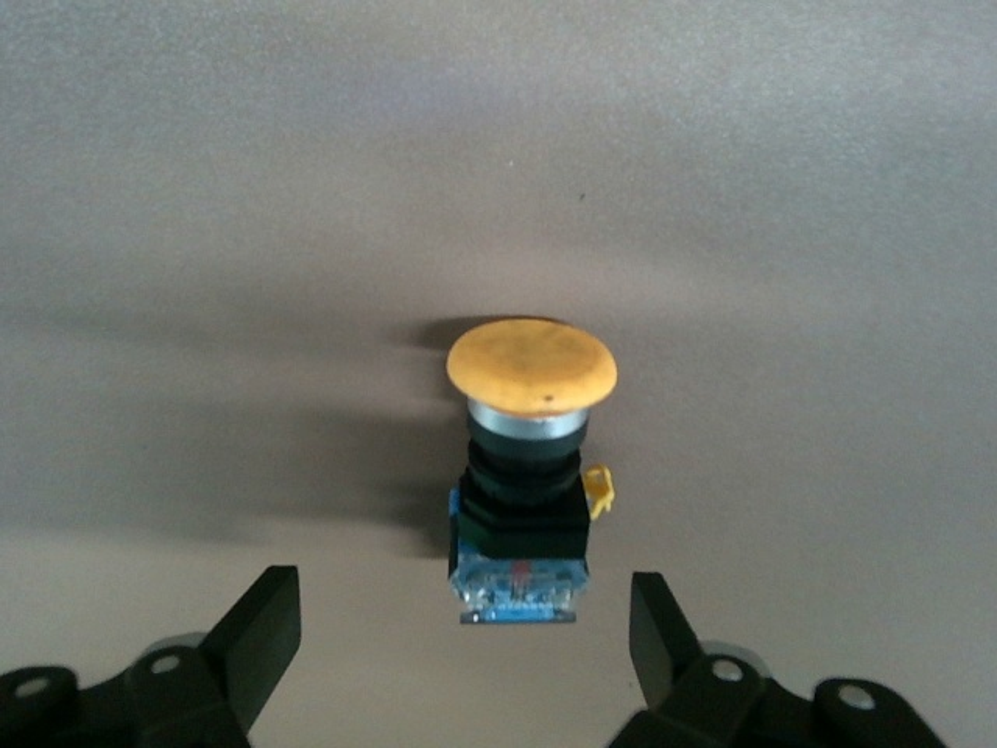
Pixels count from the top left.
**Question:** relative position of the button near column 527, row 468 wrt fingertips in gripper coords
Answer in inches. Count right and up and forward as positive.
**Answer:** [+0.6, +1.7, -0.7]

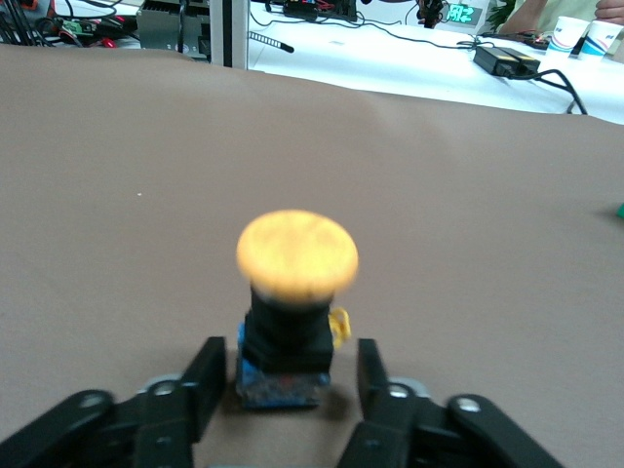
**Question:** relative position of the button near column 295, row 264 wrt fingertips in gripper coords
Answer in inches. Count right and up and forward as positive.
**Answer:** [+0.2, +2.3, -1.9]

